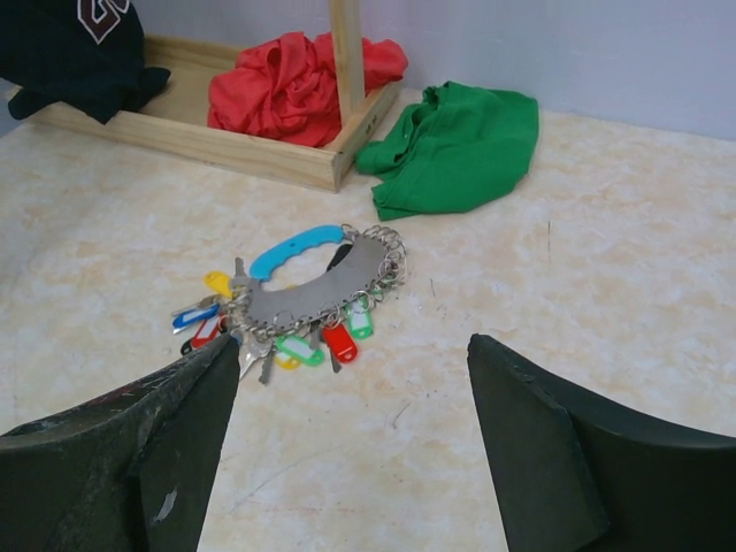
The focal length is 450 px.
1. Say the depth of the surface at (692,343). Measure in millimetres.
~409 mm
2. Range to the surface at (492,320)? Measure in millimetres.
~439 mm
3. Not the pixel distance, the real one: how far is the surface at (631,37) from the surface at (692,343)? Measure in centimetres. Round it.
~39 cm
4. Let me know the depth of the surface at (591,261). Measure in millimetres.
~476 mm
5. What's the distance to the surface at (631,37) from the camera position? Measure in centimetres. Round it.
~55 cm
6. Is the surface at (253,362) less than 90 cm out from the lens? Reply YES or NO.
YES
